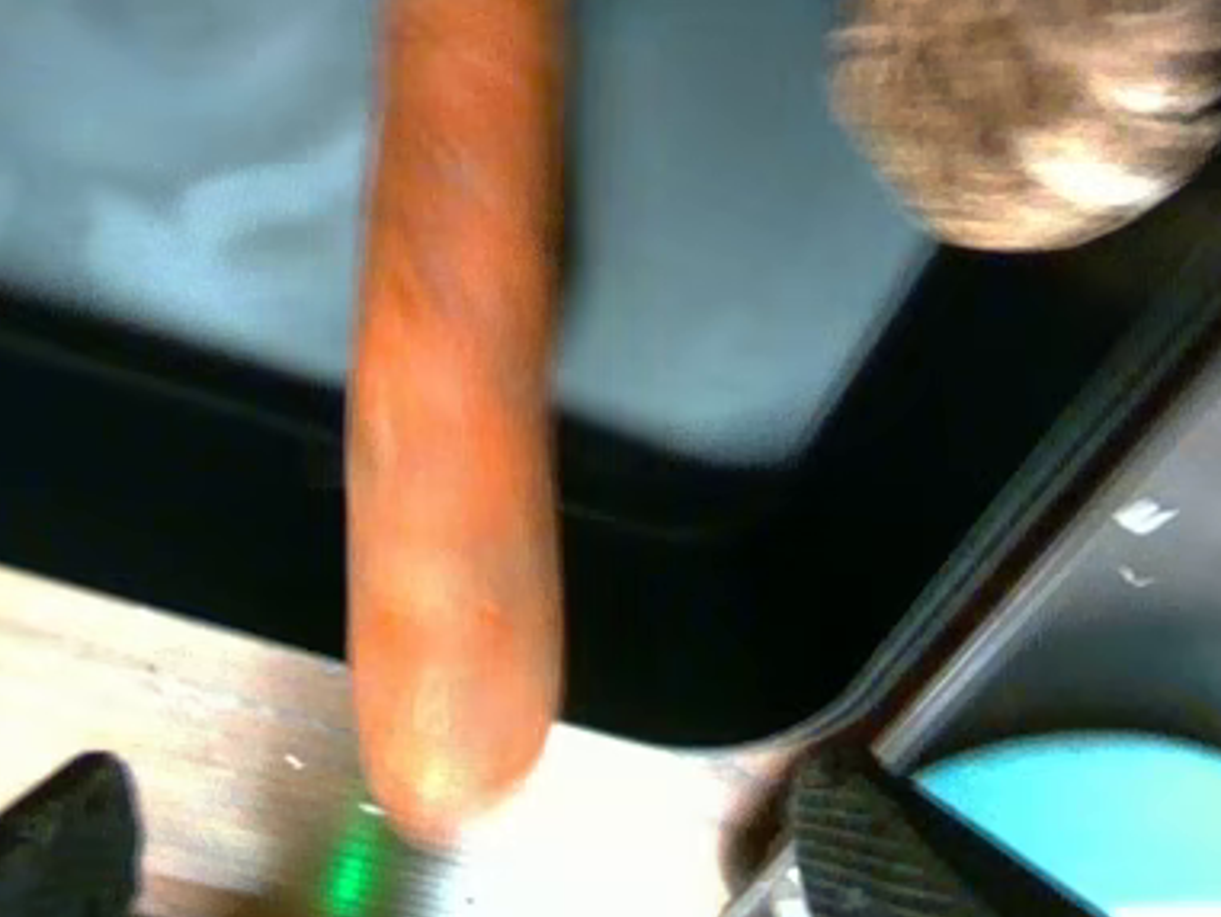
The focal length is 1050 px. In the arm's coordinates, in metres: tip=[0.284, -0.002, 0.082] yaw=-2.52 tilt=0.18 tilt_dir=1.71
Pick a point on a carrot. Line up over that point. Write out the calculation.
Carrot: pixel (450, 389)
Where the gripper would land: (486, 560)
Error right in the image ≈ -0.006 m
Error up in the image ≈ 0.016 m
Image right, in the arm's axes = (cos(yaw), sin(yaw)) = (cos(-2.52), sin(-2.52)) = (-0.813, -0.582)
Image up, in the arm's axes = (-sin(yaw), cos(yaw)) = (0.582, -0.813)
Move = error right × image right + error up × image up = -0.006 × (-0.813, -0.582) + 0.016 × (0.582, -0.813) = (0.014, -0.010) m
Goal = tip + move = (0.284, -0.002) + (0.014, -0.010) = (0.298, -0.012) m
Length of the move = √(0.014² + (-0.010)²) = 0.017 m
Lined up already (within 0.02 m)? 0.017 < 0.02, so yes
